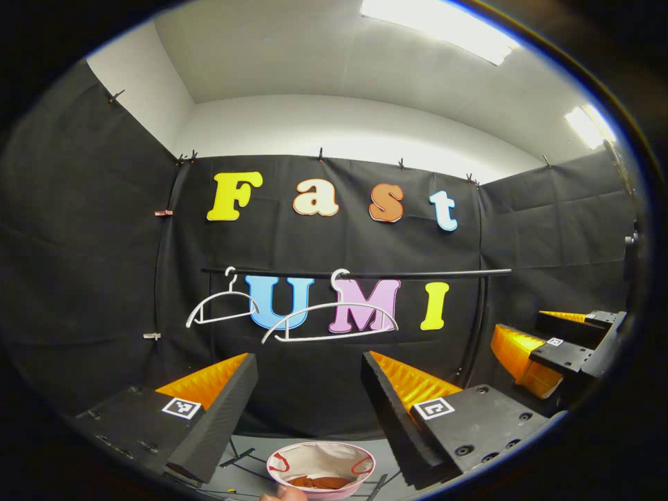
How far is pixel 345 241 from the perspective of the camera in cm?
105.8

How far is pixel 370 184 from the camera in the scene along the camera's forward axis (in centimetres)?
109.4

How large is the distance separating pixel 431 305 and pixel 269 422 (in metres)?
1.15

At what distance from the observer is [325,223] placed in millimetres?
1065

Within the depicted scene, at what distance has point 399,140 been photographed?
160.8cm

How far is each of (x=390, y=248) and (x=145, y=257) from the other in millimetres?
1234

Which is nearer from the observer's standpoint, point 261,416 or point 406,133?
point 261,416

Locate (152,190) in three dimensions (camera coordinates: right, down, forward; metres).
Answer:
(-0.965, -0.385, 0.860)

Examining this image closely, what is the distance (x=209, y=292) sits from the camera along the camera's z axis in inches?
36.89

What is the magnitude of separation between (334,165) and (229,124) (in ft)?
4.04

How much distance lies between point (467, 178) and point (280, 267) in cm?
124.6

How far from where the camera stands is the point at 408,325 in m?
1.00

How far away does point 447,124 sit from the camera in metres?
1.67

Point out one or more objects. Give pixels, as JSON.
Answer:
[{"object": "round white hamper", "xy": [321, 471]}, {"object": "black rail", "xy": [422, 275]}]

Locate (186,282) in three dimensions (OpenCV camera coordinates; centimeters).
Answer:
(-74.2, 18.1, 94.0)

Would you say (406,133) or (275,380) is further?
(406,133)

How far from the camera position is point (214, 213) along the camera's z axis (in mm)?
1005
